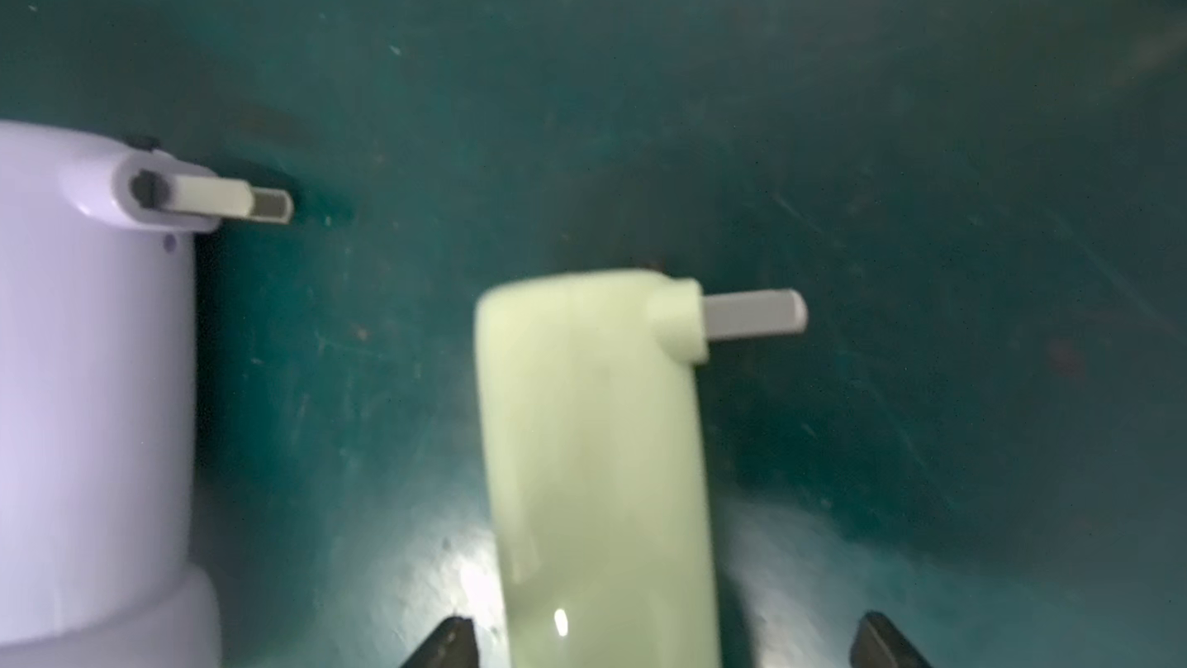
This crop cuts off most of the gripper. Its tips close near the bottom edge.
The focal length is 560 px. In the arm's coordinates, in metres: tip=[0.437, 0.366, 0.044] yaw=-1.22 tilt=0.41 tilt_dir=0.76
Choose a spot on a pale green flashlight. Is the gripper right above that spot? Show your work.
Pale green flashlight: pixel (598, 536)
Where the gripper would land: (650, 652)
Gap right in the picture ≈ -0.005 m
Gap up in the picture ≈ 0.025 m
Picture right, in the arm's axes = (cos(yaw), sin(yaw)) = (cos(-1.22), sin(-1.22)) = (0.344, -0.939)
Picture up, in the arm's axes = (-sin(yaw), cos(yaw)) = (0.939, 0.344)
Move = gap right × picture right + gap up × picture up = -0.005 × (0.344, -0.939) + 0.025 × (0.939, 0.344) = (0.022, 0.013) m
Target = tip + move = (0.437, 0.366) + (0.022, 0.013) = (0.459, 0.379) m
Length of the move = √(0.022² + 0.013²) = 0.026 m
Lined up (within 0.02 m)? 0.026 ≥ 0.02, so no
